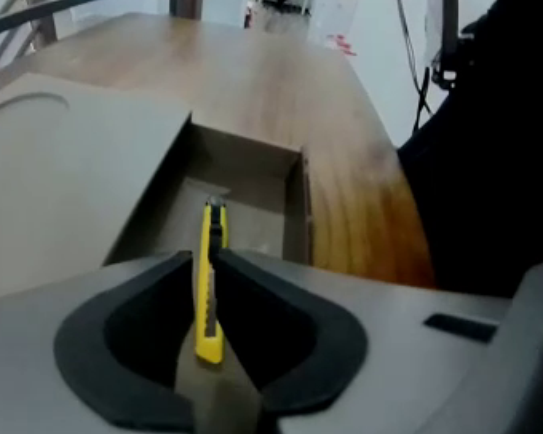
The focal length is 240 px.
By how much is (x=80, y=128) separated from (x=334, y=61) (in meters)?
0.53

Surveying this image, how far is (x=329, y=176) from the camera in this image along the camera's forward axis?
255mm

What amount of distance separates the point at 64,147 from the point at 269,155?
0.523 ft

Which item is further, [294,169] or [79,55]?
[79,55]

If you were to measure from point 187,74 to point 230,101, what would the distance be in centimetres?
9.5

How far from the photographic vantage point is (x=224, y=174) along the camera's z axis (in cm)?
20.8

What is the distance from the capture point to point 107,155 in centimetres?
12.4

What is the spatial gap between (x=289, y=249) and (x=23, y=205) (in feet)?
0.56

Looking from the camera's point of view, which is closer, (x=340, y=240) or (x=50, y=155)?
(x=50, y=155)

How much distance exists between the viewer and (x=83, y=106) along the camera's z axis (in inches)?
5.39

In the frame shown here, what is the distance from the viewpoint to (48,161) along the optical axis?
0.11m

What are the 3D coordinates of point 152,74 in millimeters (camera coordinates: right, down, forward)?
(-167, -203, 275)

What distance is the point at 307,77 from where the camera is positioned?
15.13 inches

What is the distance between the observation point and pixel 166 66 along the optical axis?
11.67 inches

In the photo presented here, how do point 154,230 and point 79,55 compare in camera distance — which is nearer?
point 154,230

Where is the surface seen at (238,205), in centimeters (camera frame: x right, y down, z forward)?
(-2.6, -0.9, 19.7)

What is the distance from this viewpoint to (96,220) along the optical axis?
0.10 metres
